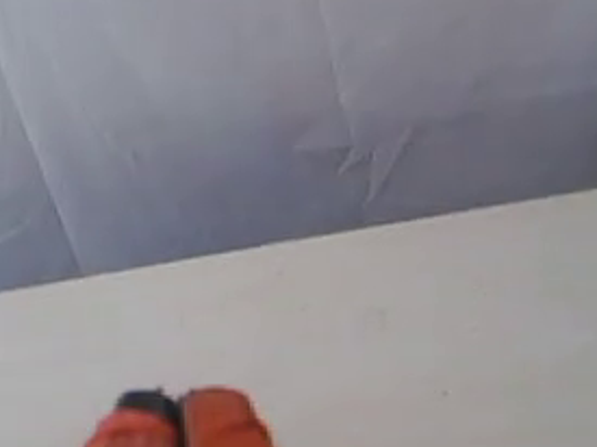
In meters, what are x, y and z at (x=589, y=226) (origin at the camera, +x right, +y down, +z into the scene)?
(0.183, 0.001, 0.706)

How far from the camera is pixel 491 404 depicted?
589 mm

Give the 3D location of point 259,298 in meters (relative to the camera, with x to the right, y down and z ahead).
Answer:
(-0.026, 0.049, 0.704)

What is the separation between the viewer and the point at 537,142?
32.62 inches

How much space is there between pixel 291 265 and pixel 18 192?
0.862ft

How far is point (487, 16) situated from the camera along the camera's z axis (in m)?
0.772

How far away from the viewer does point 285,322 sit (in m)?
0.678

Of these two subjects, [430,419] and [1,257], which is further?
[1,257]

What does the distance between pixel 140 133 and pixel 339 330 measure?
0.257 meters

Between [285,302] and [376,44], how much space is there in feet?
0.693

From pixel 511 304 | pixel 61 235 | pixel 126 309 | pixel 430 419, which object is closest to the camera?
pixel 430 419

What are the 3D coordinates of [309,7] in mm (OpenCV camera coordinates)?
(8, -155, 764)

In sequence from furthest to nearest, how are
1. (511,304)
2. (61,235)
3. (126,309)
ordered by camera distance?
(61,235) > (126,309) > (511,304)

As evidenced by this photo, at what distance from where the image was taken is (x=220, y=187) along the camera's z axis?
0.848 metres

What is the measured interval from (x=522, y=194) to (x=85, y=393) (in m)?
0.385

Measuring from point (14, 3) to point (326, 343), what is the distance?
34.0 cm

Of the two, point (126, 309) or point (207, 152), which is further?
point (207, 152)

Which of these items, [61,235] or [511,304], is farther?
[61,235]

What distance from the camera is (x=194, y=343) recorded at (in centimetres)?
67.5

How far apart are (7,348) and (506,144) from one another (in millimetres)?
399

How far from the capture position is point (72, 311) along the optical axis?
727 mm

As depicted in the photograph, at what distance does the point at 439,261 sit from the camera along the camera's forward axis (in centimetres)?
70.3

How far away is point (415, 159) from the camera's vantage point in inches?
32.91
